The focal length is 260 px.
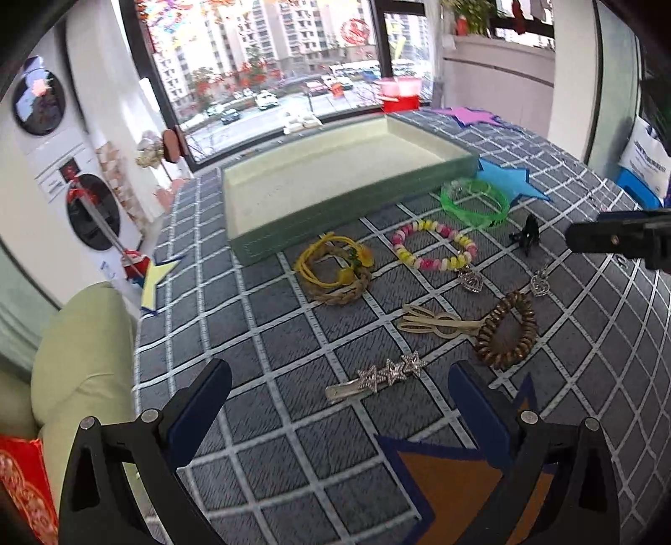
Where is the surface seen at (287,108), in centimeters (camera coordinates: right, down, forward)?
(-39.9, -140.5, 165.7)

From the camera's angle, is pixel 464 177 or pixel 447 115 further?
pixel 447 115

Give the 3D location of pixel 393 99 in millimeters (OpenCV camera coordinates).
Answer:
(405, -1380, 1516)

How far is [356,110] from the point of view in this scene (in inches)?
68.81

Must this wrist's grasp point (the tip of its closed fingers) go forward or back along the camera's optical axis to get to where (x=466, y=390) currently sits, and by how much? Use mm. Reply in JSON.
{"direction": "back", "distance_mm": 45}

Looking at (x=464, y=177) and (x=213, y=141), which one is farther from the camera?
(x=213, y=141)

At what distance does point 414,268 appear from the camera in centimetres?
19.8

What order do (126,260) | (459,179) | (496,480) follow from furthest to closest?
(126,260) > (459,179) > (496,480)

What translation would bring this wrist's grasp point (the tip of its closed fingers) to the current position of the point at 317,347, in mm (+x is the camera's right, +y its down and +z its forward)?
(-14, 6, 40)

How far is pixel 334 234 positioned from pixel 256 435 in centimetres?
18.0

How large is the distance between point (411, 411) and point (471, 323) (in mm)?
70

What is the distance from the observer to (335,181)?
297 millimetres

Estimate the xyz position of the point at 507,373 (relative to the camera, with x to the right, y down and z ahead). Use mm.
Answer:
(108, 55, 133)

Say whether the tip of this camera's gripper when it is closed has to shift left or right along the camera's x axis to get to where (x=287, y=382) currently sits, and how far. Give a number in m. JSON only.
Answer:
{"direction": "left", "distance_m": 0.033}

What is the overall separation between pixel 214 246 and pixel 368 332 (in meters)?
0.201

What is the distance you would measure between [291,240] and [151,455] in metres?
0.207

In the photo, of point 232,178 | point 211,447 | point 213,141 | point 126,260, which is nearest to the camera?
point 211,447

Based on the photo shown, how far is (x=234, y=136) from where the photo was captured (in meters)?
1.676

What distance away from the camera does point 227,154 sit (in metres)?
1.708

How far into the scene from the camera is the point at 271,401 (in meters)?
0.150

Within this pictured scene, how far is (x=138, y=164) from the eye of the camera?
121.5cm

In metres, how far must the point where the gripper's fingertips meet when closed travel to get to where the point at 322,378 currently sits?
0.035

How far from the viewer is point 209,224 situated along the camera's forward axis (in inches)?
11.73

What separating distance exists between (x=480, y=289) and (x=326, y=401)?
13.5 centimetres

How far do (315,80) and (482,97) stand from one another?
4.221 ft

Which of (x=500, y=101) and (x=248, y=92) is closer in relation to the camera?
(x=500, y=101)

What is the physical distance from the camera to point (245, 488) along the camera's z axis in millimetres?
114
